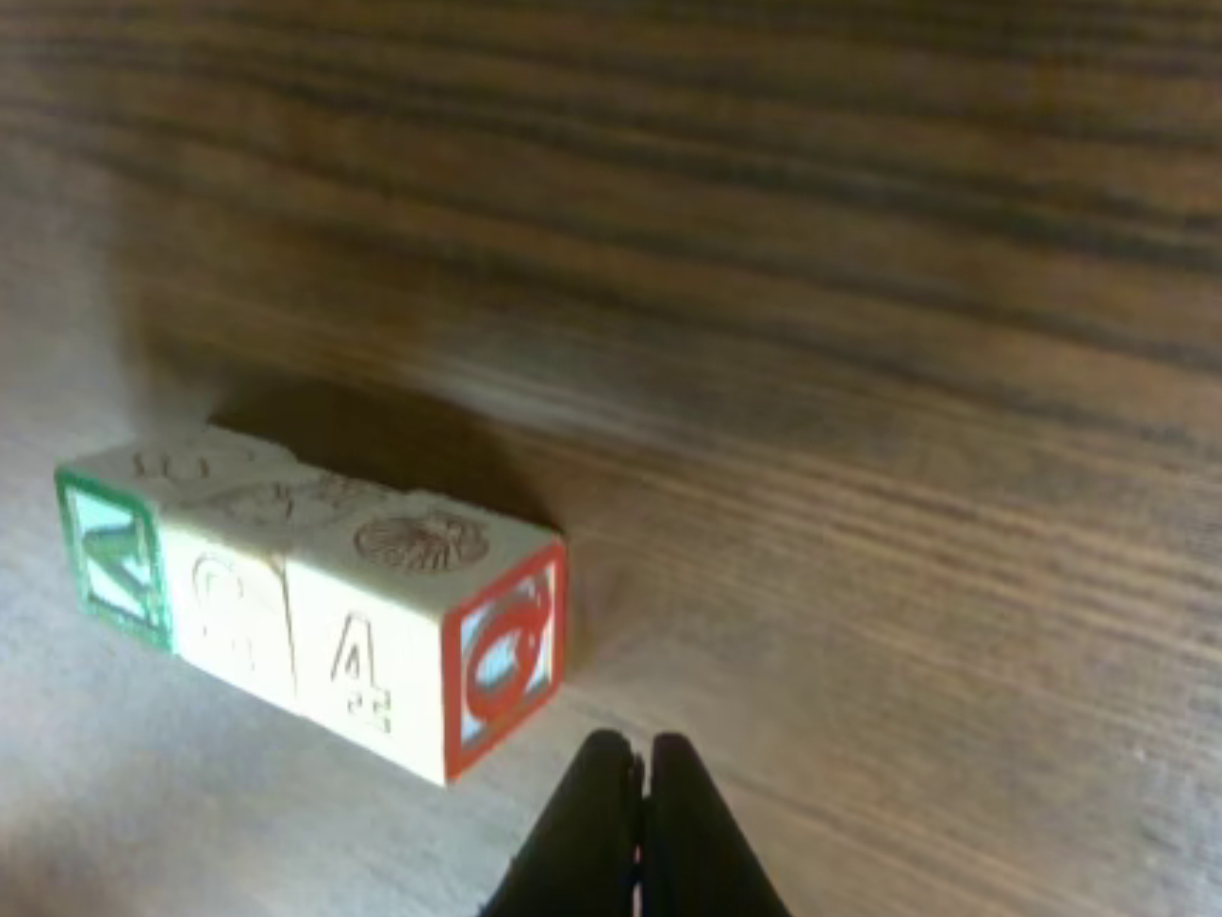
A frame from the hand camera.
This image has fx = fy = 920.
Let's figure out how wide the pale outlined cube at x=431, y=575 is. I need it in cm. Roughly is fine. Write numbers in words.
four centimetres
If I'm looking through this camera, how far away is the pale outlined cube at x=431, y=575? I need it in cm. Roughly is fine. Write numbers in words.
thirteen centimetres
